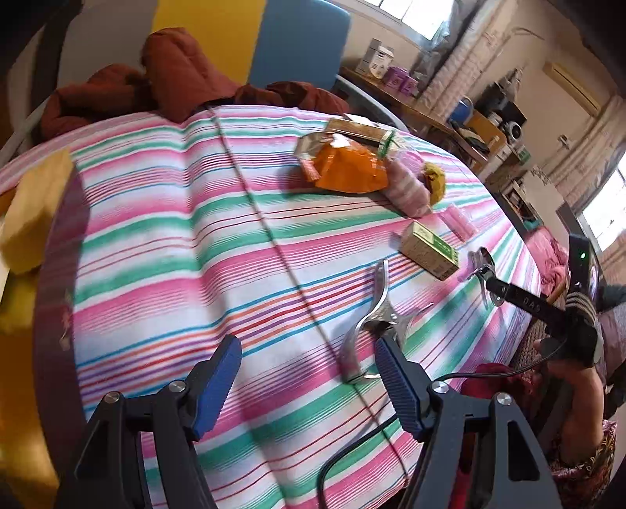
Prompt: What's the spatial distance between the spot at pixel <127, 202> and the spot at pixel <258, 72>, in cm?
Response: 80.0 centimetres

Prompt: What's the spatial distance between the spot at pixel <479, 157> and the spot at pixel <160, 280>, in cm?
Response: 197.4 centimetres

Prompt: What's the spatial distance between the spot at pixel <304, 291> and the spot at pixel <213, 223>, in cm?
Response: 9.4 centimetres

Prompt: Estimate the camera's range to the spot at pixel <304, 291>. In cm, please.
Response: 18.0 centimetres

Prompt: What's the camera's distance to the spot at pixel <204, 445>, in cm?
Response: 10.6 centimetres

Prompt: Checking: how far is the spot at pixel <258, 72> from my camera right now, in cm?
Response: 62.8 centimetres

